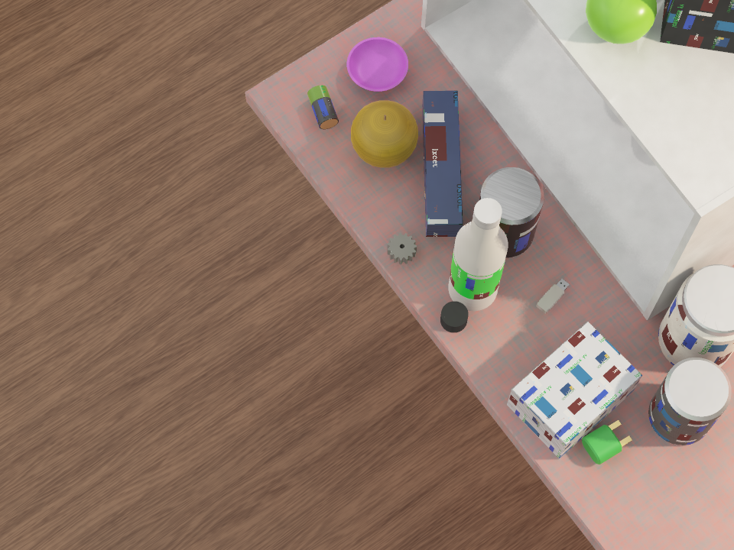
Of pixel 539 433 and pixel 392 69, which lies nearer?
pixel 539 433

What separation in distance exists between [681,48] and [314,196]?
1256mm

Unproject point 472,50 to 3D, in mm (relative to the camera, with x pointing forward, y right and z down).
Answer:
(1949, 136, -290)

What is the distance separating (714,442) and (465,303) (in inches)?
13.11

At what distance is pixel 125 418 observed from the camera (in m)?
2.626

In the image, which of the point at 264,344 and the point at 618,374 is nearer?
the point at 618,374

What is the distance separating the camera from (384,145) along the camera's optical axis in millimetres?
1834

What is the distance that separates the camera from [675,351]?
5.788ft

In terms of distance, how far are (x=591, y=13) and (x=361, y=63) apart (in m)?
0.445

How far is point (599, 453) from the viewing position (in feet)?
5.702

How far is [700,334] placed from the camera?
5.527ft

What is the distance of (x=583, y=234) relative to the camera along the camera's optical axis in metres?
1.858

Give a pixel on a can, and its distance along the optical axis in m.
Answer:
[515,205], 1.758 m

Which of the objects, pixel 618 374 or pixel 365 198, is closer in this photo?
pixel 618 374

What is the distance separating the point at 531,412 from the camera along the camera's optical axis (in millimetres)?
1725

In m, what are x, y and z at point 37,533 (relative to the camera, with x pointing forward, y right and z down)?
(2.552, -0.555, 0.436)

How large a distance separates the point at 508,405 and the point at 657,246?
276mm

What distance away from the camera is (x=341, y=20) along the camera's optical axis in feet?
9.578

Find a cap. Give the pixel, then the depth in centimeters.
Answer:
[454,317], 180.1 centimeters
